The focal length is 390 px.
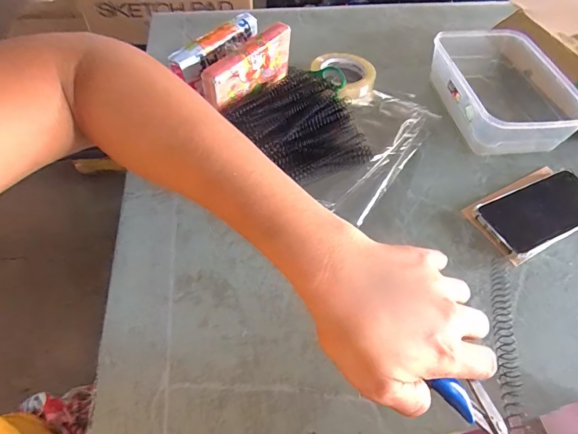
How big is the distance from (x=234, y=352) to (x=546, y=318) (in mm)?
331

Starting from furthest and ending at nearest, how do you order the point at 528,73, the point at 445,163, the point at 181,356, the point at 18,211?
1. the point at 18,211
2. the point at 528,73
3. the point at 445,163
4. the point at 181,356

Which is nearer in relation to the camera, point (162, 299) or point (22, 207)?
point (162, 299)

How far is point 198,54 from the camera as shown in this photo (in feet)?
1.66

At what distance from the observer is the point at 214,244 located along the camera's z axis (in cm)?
46.5

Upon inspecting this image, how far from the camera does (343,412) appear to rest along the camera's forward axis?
1.169ft

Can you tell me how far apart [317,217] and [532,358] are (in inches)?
12.86

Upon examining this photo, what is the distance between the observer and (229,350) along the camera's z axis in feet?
1.28

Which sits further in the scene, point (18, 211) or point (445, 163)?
point (18, 211)

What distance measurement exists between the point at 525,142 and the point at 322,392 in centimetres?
43.9

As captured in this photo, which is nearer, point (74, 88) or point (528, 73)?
point (74, 88)

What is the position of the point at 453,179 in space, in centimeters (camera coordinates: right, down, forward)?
(22.5, -5.1, 52.5)

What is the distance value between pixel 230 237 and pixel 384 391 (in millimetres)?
301

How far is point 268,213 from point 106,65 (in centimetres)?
13.2

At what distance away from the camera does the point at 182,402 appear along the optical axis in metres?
0.36

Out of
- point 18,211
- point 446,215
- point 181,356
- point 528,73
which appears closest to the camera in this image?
point 181,356

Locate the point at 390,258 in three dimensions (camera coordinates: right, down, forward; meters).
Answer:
(0.057, 0.023, 0.217)

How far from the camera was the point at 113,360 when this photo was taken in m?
0.39

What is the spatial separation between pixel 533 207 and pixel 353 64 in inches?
14.38

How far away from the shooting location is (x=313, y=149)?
528mm

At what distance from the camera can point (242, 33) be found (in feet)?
1.80

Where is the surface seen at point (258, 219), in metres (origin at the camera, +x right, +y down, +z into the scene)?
(-0.016, 0.001, 0.207)

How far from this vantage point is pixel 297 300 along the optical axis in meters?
0.42
